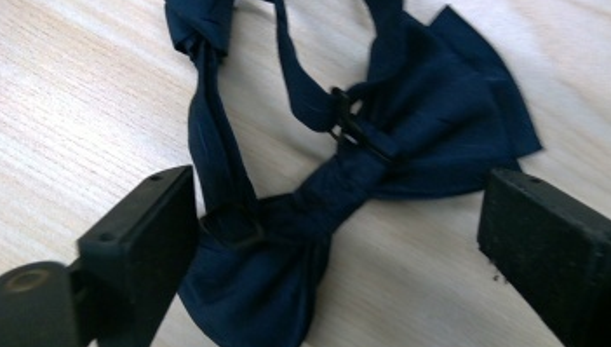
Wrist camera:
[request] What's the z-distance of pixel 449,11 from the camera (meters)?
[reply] 0.110m
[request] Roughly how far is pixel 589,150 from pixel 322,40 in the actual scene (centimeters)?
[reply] 8.5cm
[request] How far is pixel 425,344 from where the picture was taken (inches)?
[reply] 5.0in
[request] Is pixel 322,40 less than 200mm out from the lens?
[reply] Yes
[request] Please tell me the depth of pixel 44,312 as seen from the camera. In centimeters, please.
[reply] 5.2cm
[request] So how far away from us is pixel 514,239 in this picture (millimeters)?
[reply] 81mm
